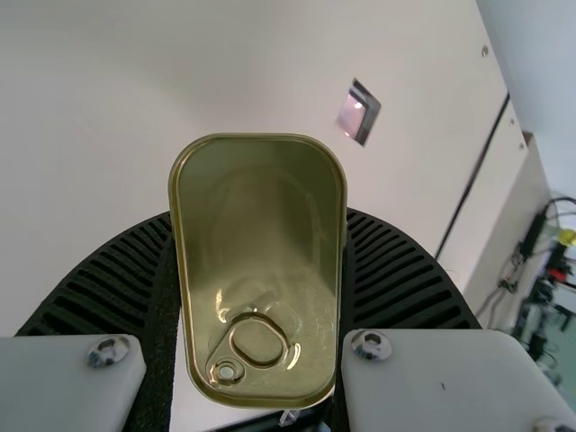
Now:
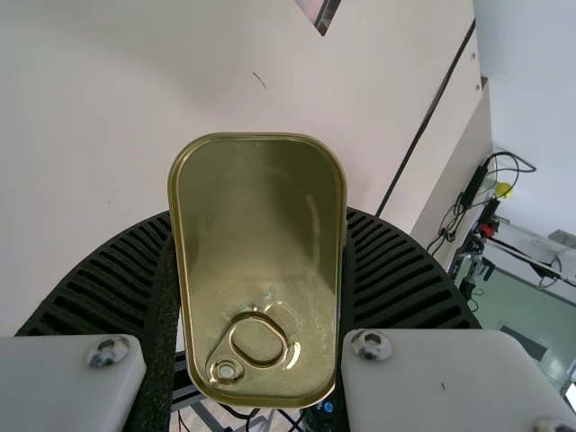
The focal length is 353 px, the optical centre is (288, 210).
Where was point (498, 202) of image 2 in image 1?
[564, 247]
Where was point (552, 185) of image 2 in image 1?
out of view
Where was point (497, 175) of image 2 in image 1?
[559, 221]
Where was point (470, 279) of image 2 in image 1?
[540, 333]
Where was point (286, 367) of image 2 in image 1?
moved
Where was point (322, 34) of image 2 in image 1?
[362, 145]
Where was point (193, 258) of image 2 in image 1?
moved
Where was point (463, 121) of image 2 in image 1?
[511, 178]
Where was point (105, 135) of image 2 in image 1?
hidden
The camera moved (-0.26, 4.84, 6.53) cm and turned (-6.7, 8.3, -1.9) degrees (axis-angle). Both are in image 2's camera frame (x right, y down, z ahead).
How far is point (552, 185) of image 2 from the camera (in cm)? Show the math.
Same point in image 1: out of view, so can't triangulate
Depth by eye ≈ 126.3 cm
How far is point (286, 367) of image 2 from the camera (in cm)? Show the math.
Same point in image 1: it moved, so can't triangulate
Depth by eye ≈ 11.7 cm
